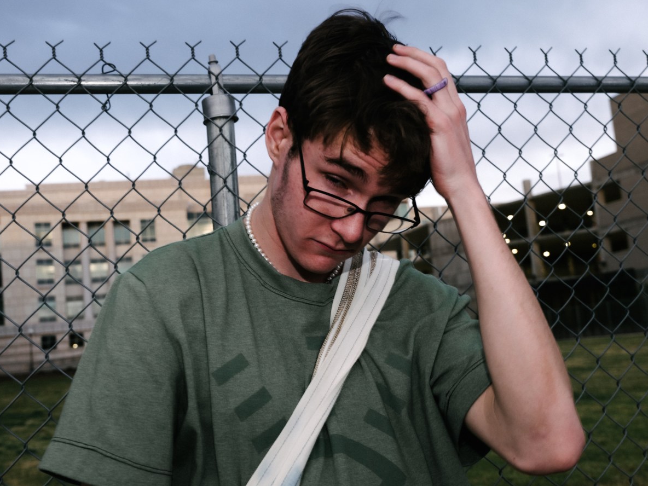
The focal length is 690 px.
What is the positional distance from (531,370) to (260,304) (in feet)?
1.65

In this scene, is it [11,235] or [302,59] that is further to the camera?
[11,235]

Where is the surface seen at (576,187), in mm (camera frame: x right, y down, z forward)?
(14396, -3144, 39119)

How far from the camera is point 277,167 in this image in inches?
52.6

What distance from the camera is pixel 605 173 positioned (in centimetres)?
3813

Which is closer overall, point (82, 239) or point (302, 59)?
point (302, 59)

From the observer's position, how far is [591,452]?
6278mm

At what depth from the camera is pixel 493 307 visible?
1240 mm

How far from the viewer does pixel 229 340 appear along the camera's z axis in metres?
1.22

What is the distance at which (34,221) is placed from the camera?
4667 cm

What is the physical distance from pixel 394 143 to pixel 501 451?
607 mm

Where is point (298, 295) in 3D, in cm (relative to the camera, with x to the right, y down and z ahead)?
(-5, 10, 131)

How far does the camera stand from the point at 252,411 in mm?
1190

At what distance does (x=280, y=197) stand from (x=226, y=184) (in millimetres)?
703

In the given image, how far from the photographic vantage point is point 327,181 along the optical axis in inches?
49.3

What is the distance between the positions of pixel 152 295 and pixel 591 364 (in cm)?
1660

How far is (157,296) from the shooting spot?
1168 mm

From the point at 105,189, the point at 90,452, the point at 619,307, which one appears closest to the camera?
the point at 90,452

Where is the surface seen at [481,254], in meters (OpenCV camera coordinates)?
(0.29, 0.02, 1.27)

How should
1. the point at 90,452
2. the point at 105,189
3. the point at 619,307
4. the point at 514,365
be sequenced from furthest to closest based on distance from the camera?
the point at 105,189
the point at 619,307
the point at 514,365
the point at 90,452

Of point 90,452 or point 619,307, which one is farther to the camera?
point 619,307

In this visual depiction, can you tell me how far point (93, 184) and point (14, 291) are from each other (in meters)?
8.83

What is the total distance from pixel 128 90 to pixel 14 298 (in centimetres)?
4687
